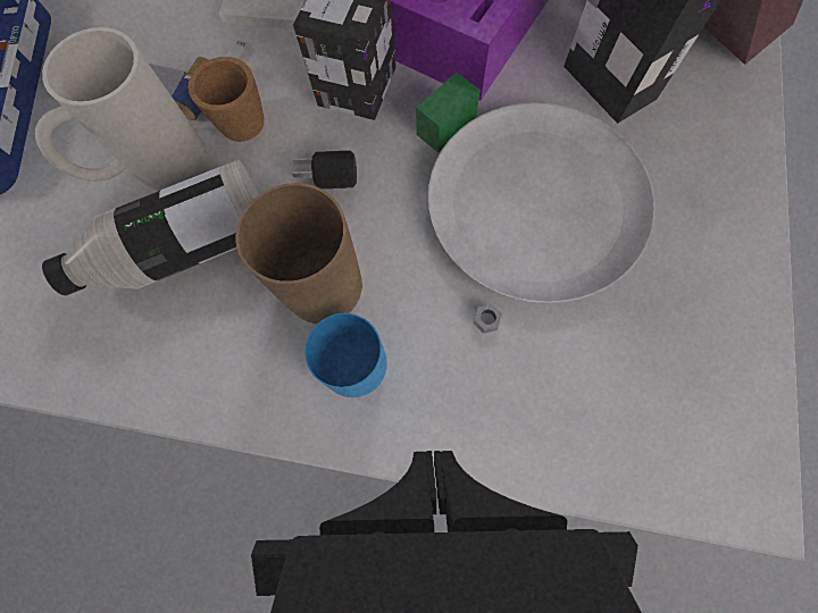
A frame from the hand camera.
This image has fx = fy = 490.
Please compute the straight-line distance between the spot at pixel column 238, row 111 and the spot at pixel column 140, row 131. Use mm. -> 78
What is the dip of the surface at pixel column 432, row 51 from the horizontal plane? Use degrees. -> 90
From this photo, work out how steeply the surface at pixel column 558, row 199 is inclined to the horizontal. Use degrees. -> 0
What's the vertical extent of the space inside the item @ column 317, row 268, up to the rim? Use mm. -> 98
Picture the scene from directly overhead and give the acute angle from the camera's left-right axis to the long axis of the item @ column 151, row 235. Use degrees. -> 24
